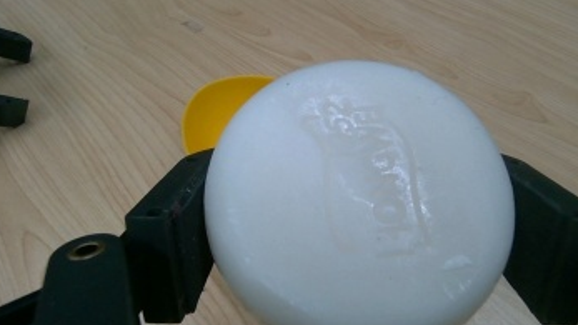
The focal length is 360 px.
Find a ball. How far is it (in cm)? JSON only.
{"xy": [358, 202], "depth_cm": 7.1}
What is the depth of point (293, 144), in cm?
7.6
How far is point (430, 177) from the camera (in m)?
0.073
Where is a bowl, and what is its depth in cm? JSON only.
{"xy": [215, 109], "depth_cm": 20.1}
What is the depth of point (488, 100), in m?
0.255
